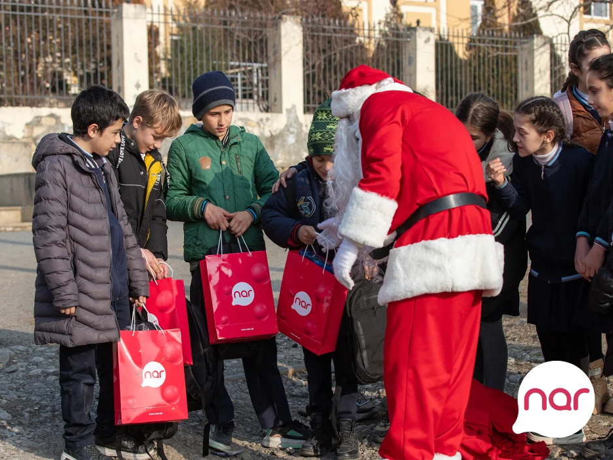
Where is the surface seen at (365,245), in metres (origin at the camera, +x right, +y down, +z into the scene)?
(0.23, 0.06, 2.97)

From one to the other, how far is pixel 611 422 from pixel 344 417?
61.1 inches

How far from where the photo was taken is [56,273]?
3363 millimetres

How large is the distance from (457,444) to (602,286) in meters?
1.07

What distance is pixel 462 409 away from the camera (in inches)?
122

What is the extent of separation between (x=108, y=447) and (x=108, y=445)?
1cm

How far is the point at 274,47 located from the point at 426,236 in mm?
13426

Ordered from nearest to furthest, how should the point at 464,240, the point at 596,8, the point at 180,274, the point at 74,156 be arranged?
the point at 464,240 → the point at 74,156 → the point at 180,274 → the point at 596,8

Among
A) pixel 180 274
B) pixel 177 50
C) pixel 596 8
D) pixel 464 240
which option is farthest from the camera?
pixel 596 8

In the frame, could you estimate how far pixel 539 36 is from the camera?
18456 mm

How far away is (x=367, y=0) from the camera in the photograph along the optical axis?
28.9 meters

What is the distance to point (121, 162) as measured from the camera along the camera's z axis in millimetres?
3900

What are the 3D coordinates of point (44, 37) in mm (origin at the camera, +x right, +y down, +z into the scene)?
(-5193, -3807, 15052)

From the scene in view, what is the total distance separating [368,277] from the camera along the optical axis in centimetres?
365

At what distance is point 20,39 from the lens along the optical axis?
47.8 ft

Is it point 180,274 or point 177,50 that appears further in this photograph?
point 177,50

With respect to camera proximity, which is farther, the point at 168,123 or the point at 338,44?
the point at 338,44

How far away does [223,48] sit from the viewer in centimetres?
1591

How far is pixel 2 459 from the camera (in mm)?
3658

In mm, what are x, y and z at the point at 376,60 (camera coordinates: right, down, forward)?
(1574, -3823, 17173)

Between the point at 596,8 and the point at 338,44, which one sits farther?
the point at 596,8

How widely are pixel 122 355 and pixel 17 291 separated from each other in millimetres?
4694

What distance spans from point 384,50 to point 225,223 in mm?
14017
